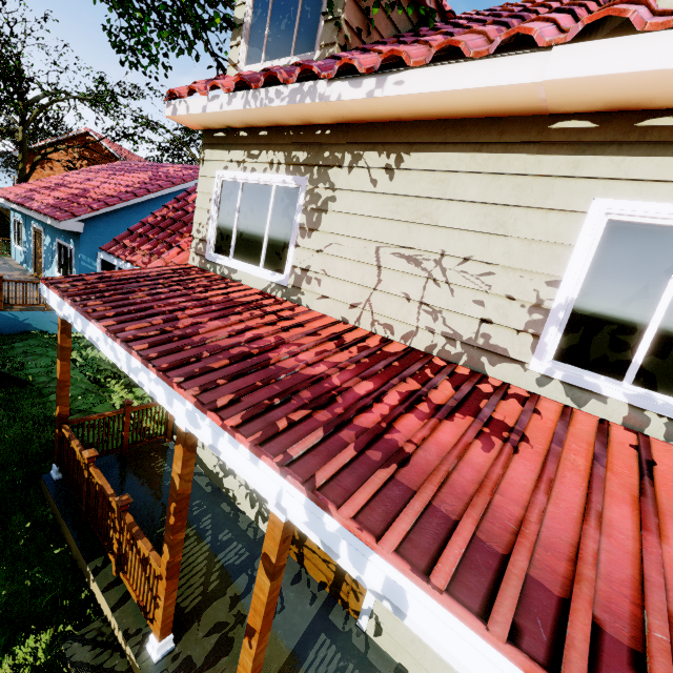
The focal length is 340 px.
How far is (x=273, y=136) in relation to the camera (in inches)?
178

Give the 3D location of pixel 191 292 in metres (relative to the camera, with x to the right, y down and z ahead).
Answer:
(-1.92, -0.58, 4.46)

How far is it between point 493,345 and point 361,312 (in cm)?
145

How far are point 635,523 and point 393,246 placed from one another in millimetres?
2818

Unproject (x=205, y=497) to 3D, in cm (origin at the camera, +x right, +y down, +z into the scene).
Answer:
(-215, 265, 553)

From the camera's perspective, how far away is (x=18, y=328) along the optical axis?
34.9ft

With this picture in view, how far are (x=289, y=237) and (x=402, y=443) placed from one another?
3304mm

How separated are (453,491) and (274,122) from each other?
4636 mm

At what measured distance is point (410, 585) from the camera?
140 centimetres

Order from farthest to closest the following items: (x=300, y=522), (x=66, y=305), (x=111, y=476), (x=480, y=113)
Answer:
1. (x=111, y=476)
2. (x=66, y=305)
3. (x=480, y=113)
4. (x=300, y=522)

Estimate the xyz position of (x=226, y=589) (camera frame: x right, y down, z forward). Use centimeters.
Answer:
(-137, 316, 421)

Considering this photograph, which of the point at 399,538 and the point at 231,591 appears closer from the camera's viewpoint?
the point at 399,538

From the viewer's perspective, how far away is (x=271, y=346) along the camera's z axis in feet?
10.5

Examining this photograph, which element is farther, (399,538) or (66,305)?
(66,305)

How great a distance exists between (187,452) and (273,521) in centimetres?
113

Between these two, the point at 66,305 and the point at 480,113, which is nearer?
the point at 480,113

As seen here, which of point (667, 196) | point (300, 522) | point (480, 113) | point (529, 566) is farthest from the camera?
point (480, 113)

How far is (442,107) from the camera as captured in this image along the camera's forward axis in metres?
2.98

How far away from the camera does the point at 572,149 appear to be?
2.61 m

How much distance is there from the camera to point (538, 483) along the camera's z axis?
1.91 m

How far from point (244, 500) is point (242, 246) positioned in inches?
158

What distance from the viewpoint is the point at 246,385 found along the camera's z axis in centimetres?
260

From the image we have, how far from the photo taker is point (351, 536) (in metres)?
1.57
